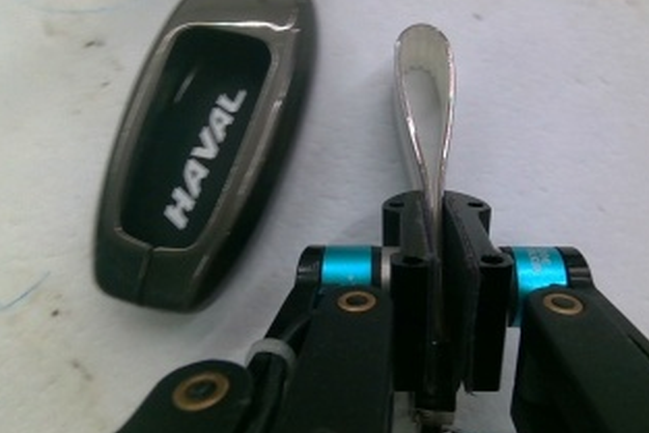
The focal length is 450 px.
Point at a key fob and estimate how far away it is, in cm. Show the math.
Pixel: (212, 110)
Opposite edges: (127, 111), (279, 166)
Apparent span = sqrt((279 - 127)^2 + (166 - 111)^2) = 162 px
Actual span: about 3.8 cm
Depth = focal length * actual span / apparent span = 450 * 3.8 / 162 = 10.6 cm
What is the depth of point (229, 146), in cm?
10.8
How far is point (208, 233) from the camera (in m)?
0.10
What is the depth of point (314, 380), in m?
0.05
